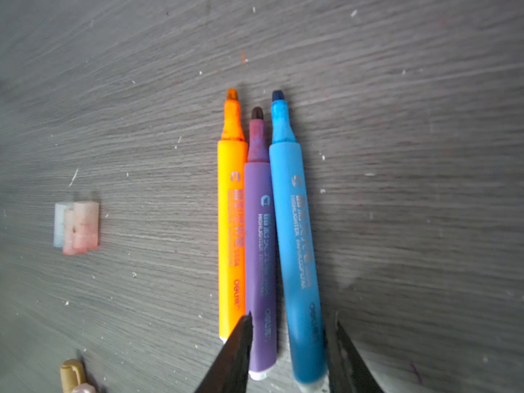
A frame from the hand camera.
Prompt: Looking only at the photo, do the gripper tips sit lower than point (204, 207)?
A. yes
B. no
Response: A

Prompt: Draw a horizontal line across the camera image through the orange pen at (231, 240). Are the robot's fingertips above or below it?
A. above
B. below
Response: B

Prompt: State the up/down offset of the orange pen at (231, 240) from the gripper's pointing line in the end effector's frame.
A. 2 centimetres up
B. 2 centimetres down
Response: A

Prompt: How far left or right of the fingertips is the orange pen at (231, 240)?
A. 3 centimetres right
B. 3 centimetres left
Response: B

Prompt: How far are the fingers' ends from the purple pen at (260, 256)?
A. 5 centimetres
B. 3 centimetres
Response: B

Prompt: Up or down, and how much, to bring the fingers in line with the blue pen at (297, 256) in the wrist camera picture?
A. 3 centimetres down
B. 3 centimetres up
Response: B

